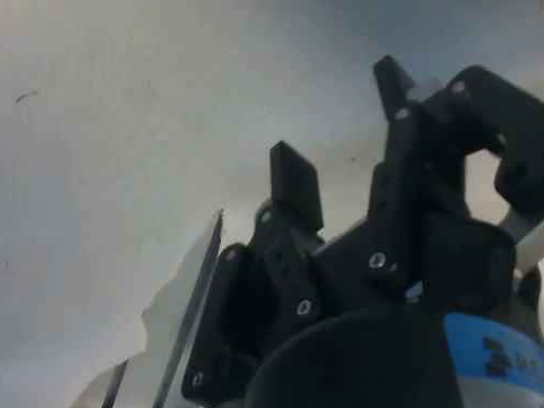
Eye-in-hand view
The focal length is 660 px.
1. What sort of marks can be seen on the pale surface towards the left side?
A few small dark specks
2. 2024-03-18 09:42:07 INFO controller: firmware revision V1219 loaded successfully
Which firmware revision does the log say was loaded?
The log says firmware revision V1219 was loaded.
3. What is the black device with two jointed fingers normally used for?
Gripping and picking up objects
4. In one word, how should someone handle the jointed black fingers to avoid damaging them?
Gently
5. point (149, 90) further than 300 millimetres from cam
Yes
